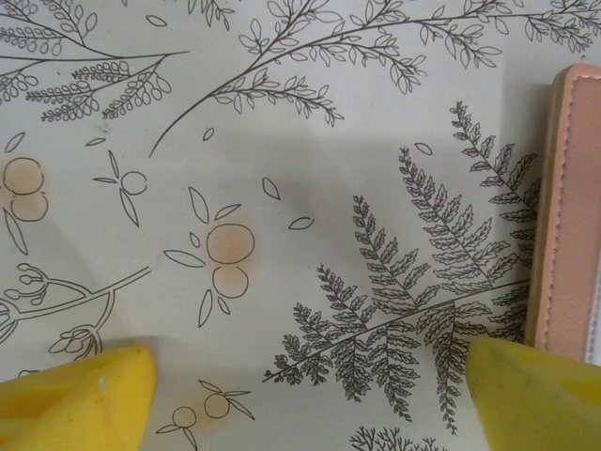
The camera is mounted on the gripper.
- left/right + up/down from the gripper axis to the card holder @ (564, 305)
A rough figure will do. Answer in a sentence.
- It needs 67 mm to the right and 11 mm up.
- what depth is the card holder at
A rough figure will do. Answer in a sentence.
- The card holder sits about 96 mm away.
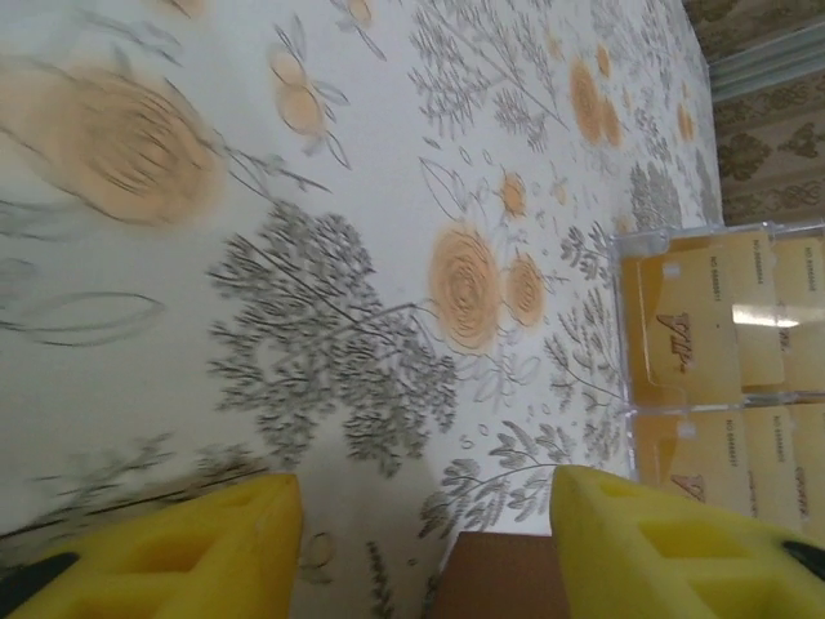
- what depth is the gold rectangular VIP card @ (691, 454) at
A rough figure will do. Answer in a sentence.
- The gold rectangular VIP card @ (691, 454) sits about 271 mm away.
